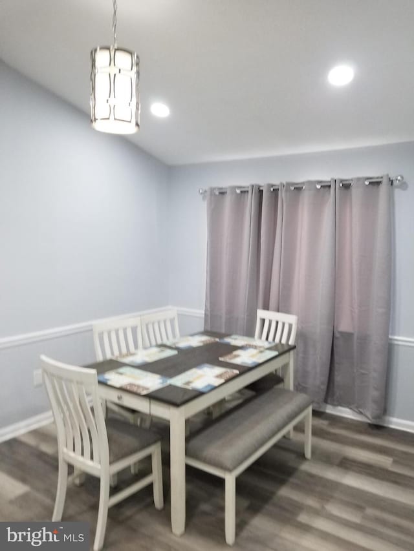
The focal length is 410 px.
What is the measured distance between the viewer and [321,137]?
3.20 m

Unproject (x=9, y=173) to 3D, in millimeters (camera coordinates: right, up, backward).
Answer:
(-1420, 734, -2953)

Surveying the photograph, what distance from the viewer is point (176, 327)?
3.38 meters

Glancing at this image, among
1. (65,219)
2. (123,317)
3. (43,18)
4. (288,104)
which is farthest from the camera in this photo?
(123,317)

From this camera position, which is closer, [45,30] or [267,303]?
[45,30]

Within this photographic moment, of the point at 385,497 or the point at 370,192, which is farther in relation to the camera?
the point at 370,192

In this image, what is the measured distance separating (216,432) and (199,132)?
2429mm

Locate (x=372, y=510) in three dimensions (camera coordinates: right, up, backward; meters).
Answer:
(0.91, -1.29, -2.25)

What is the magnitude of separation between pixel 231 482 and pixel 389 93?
239 cm

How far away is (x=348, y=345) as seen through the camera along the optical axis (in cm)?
335

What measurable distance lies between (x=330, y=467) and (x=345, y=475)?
11cm

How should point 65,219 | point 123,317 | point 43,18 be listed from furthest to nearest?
point 123,317
point 65,219
point 43,18

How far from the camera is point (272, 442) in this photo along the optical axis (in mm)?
2342

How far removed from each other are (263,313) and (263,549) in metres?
1.82

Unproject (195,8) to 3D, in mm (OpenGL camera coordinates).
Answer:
(-61, 1365, -2100)

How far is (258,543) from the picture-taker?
2.00 m

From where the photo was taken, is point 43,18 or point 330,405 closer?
point 43,18

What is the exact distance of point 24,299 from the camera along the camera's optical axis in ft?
10.1

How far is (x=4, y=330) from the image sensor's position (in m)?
2.97

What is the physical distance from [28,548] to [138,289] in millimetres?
2557

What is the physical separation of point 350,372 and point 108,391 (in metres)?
2.08

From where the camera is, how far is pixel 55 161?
10.7ft

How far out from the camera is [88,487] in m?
2.43
